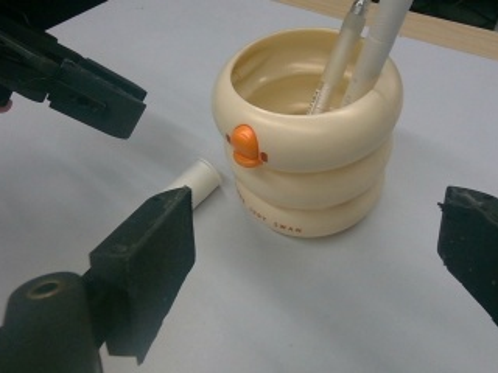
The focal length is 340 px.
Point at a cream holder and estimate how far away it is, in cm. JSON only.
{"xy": [307, 159], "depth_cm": 15.6}
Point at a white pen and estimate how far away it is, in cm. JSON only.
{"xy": [392, 19], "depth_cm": 14.1}
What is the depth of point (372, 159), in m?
0.18
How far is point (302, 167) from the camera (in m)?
0.16
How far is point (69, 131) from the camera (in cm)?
31.2
